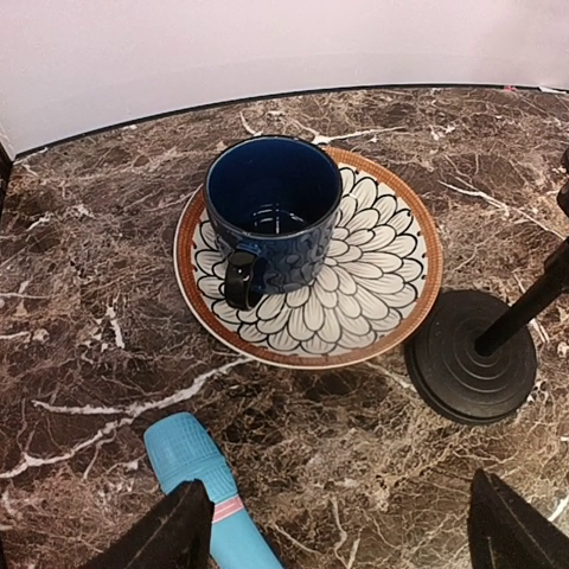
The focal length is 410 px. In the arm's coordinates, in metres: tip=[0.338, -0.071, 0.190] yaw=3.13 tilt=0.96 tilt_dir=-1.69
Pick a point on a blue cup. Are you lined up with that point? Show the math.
Blue cup: at (273, 186)
Spot straight below the gripper: (302, 503)
Gap right in the picture: about -0.030 m
Gap up in the picture: about 0.216 m
Picture right, in the arm's axes = (cos(yaw), sin(yaw)) = (cos(3.13), sin(3.13)) = (-1.000, 0.012)
Picture up, in the arm's axes = (-sin(yaw), cos(yaw)) = (-0.012, -1.000)
Move = gap right * picture right + gap up * picture up = -0.030 * (-1.000, 0.012) + 0.216 * (-0.012, -1.000) = (0.027, -0.216) m
Target = tip + move = (0.338, -0.071) + (0.027, -0.216) = (0.365, -0.287) m
Distance to move = sqrt(0.027^2 + (-0.216)^2) = 0.218 m
Lined up (within 0.02 m)? 0.218 >= 0.02, so no
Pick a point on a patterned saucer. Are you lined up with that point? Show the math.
Patterned saucer: at (376, 287)
Spot straight below the gripper: (302, 503)
Gap right in the picture: about 0.056 m
Gap up in the picture: about 0.163 m
Picture right, in the arm's axes = (cos(yaw), sin(yaw)) = (cos(3.13), sin(3.13)) = (-1.000, 0.012)
Picture up, in the arm's axes = (-sin(yaw), cos(yaw)) = (-0.012, -1.000)
Move = gap right * picture right + gap up * picture up = 0.056 * (-1.000, 0.012) + 0.163 * (-0.012, -1.000) = (-0.058, -0.162) m
Target = tip + move = (0.338, -0.071) + (-0.058, -0.162) = (0.280, -0.233) m
Distance to move = sqrt((-0.058)^2 + (-0.162)^2) = 0.172 m
Lined up (within 0.02 m)? 0.172 >= 0.02, so no
